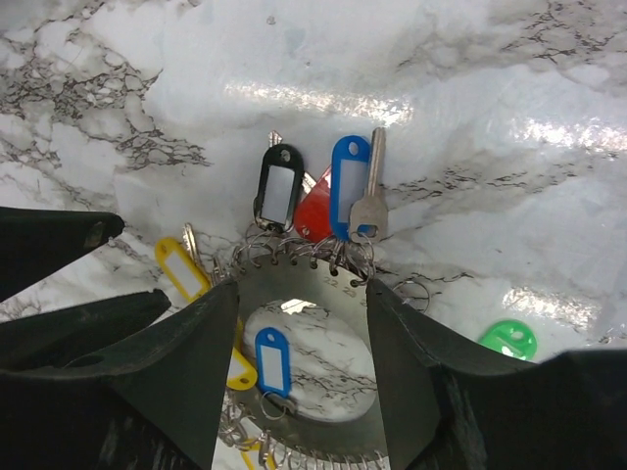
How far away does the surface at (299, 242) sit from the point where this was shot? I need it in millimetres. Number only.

207

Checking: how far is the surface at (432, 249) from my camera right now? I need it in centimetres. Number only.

18.6

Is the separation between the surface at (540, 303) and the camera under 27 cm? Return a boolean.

True

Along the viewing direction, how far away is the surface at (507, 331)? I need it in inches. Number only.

7.2

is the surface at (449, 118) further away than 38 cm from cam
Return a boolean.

False

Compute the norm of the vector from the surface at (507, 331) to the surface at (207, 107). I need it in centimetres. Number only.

19.2

